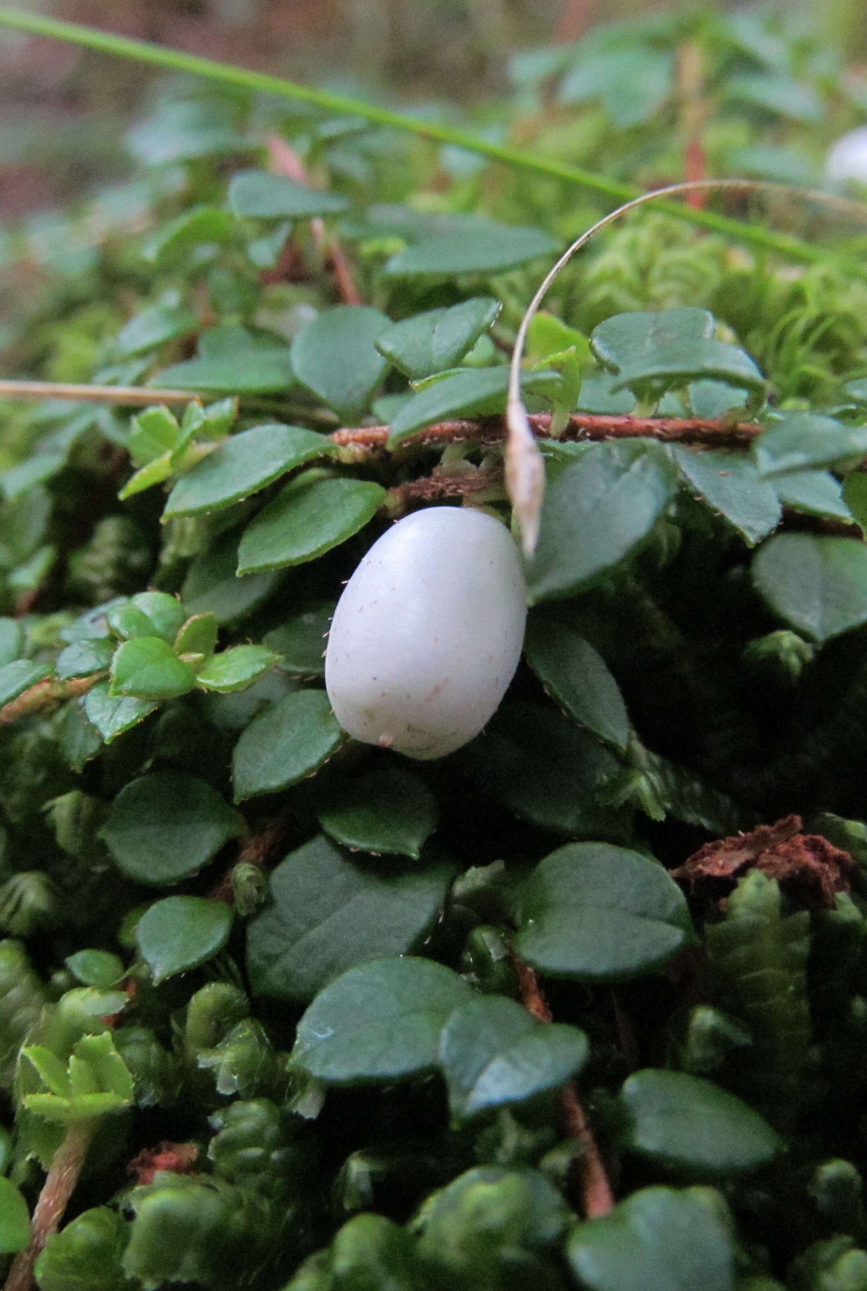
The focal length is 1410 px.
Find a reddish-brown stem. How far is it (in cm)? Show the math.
Position in the image: (572, 431)
Edge pixels: (332, 435), (761, 428)
Size in the image = √((761 − 332)² + (435 − 428)²) = 429 px
Actual size ≈ 1.5 cm
Distance = focal length × actual size ÷ size in the image = 1410 × 1.5 ÷ 429 = 4.9 cm
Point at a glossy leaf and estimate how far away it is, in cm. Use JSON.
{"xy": [337, 917], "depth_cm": 4.8}
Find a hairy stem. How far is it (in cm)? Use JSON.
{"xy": [570, 1112], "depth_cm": 4.2}
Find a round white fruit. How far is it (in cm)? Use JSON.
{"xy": [429, 633], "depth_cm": 4.5}
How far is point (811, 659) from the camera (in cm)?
5.6
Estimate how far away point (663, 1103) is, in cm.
4.2
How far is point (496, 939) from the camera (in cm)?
4.7
